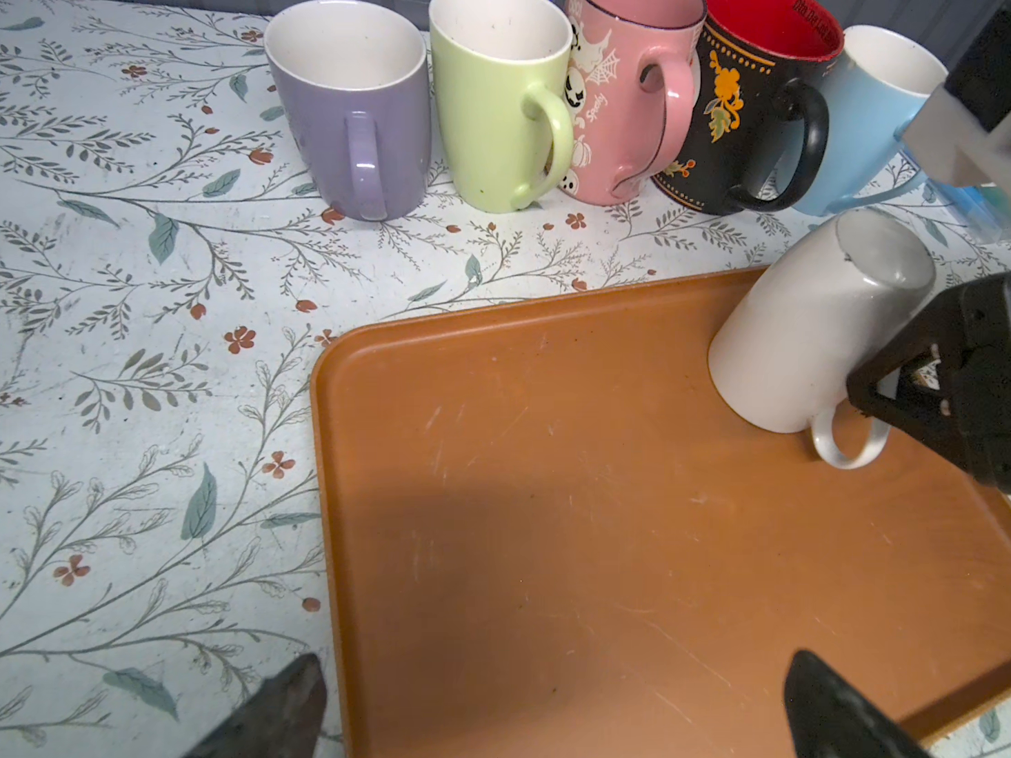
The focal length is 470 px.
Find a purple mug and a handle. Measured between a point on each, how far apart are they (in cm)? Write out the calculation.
Purple mug: at (344, 50), depth ≈ 29.6 cm
Handle: at (363, 150), depth ≈ 24.8 cm
Gap across the image ≈ 9.1 cm
Depth gap = 29.6 - 24.8 = 4.8 cm
Straight-line distance = sqrt(gap across the image^2 + depth gap^2) = sqrt(9.1^2 + 4.8^2) = 10.3 cm
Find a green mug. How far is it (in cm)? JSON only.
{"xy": [496, 130], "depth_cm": 28.1}
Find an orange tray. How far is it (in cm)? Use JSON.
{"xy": [592, 553], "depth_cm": 23.7}
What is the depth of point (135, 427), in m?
0.233
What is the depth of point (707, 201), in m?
0.371
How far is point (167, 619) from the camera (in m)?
0.199
